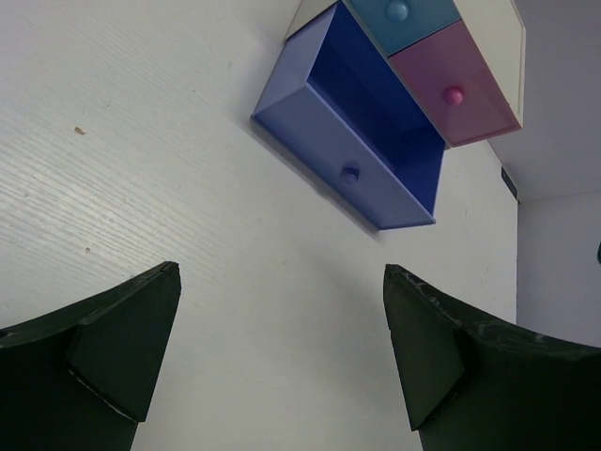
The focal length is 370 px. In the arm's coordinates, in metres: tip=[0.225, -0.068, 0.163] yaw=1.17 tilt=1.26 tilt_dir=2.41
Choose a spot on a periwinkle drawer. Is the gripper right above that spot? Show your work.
Periwinkle drawer: at (382, 164)
Spot straight below the gripper: (130, 288)
Gap right in the image ≈ 0.194 m
Gap up in the image ≈ 0.127 m
Image right, in the arm's axes = (cos(yaw), sin(yaw)) = (cos(1.17), sin(1.17)) = (0.390, 0.921)
Image up, in the arm's axes = (-sin(yaw), cos(yaw)) = (-0.921, 0.390)
Move = gap right × image right + gap up × image up = 0.194 × (0.390, 0.921) + 0.127 × (-0.921, 0.390) = (-0.041, 0.228) m
New position = tip + move = (0.225, -0.068) + (-0.041, 0.228) = (0.184, 0.160) m
Length of the move = √((-0.041)² + 0.228²) = 0.232 m
Lined up (within 0.02 m)? 0.232 ≥ 0.02, so no
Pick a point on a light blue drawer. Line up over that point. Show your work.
Light blue drawer: at (397, 23)
Spot straight below the gripper: (130, 288)
Gap right in the image ≈ 0.168 m
Gap up in the image ≈ 0.247 m
Image right, in the arm's axes = (cos(yaw), sin(yaw)) = (cos(1.17), sin(1.17)) = (0.390, 0.921)
Image up, in the arm's axes = (-sin(yaw), cos(yaw)) = (-0.921, 0.390)
Move = gap right × image right + gap up × image up = 0.168 × (0.390, 0.921) + 0.247 × (-0.921, 0.390) = (-0.162, 0.251) m
New position = tip + move = (0.225, -0.068) + (-0.162, 0.251) = (0.063, 0.183) m
Length of the move = √((-0.162)² + 0.251²) = 0.299 m
Lined up already (within 0.02 m)? 0.299 ≥ 0.02, so no
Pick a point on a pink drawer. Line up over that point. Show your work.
Pink drawer: at (443, 70)
Spot straight below the gripper: (130, 288)
Gap right in the image ≈ 0.231 m
Gap up in the image ≈ 0.224 m
Image right, in the arm's axes = (cos(yaw), sin(yaw)) = (cos(1.17), sin(1.17)) = (0.390, 0.921)
Image up, in the arm's axes = (-sin(yaw), cos(yaw)) = (-0.921, 0.390)
Move = gap right × image right + gap up × image up = 0.231 × (0.390, 0.921) + 0.224 × (-0.921, 0.390) = (-0.116, 0.300) m
New position = tip + move = (0.225, -0.068) + (-0.116, 0.300) = (0.109, 0.232) m
Length of the move = √((-0.116)² + 0.300²) = 0.322 m
Lined up already (within 0.02 m)? 0.322 ≥ 0.02, so no
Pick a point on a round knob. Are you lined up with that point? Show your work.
Round knob: at (454, 96)
Spot straight below the gripper: (130, 288)
Gap right in the image ≈ 0.255 m
Gap up in the image ≈ 0.207 m
Image right, in the arm's axes = (cos(yaw), sin(yaw)) = (cos(1.17), sin(1.17)) = (0.390, 0.921)
Image up, in the arm's axes = (-sin(yaw), cos(yaw)) = (-0.921, 0.390)
Move = gap right × image right + gap up × image up = 0.255 × (0.390, 0.921) + 0.207 × (-0.921, 0.390) = (-0.091, 0.316) m
New position = tip + move = (0.225, -0.068) + (-0.091, 0.316) = (0.134, 0.248) m
Length of the move = √((-0.091)² + 0.316²) = 0.329 m
Lined up (within 0.02 m)? 0.329 ≥ 0.02, so no
